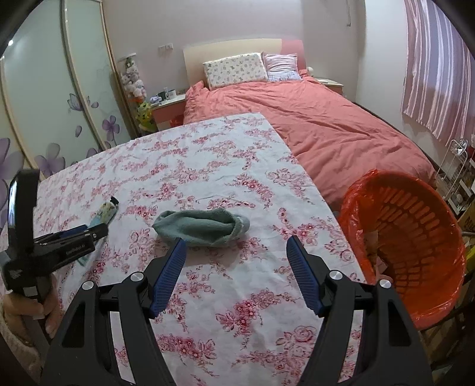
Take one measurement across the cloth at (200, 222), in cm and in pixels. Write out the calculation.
Real size ≈ 3.8 cm
Edge pixels: (200, 210), (202, 246)
Apparent size = sqrt((202 - 200)^2 + (246 - 210)^2) = 36 px
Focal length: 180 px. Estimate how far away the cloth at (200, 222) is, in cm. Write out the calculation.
Depth = focal length * real size / apparent size = 180 * 3.8 / 36 = 19.0 cm
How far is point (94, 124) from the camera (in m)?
1.18
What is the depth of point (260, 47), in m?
1.62
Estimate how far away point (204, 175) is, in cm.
28.0
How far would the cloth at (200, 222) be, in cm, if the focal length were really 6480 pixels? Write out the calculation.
Depth = focal length * real size / apparent size = 6480 * 3.8 / 36 = 684.0 cm
